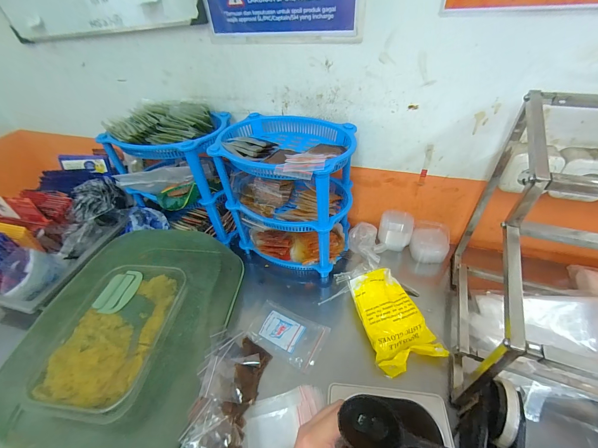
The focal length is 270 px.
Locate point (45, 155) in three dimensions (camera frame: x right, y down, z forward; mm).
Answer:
(-1109, -297, 1184)

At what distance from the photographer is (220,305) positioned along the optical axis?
23.07 inches

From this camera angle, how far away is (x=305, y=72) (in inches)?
21.81

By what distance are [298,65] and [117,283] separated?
0.548 metres

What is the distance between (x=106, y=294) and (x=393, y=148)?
0.638 m

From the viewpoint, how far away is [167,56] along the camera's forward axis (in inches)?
24.59

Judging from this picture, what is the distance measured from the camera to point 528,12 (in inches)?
15.59

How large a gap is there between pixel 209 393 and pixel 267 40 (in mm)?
668

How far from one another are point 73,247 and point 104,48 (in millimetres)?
493

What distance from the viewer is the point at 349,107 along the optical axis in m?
0.573

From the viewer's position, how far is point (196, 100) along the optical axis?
0.666m

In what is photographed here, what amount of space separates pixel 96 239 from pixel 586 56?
1038 millimetres

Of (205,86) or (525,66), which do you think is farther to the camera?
(205,86)

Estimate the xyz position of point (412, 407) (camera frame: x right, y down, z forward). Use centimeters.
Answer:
(15.8, 25.7, 37.9)

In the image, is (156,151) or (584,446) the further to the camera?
(156,151)

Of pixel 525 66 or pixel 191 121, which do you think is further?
pixel 191 121

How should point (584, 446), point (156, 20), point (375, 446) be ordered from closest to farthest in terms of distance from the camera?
point (375, 446) < point (584, 446) < point (156, 20)

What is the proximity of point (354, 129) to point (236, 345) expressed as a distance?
500mm

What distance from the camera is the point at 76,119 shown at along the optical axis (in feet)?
3.630

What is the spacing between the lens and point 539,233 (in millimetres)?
376

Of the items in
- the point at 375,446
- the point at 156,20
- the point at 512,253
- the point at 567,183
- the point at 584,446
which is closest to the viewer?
the point at 375,446

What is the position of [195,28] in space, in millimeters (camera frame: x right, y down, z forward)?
(-215, -404, 560)

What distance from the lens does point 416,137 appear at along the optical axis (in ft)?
1.881
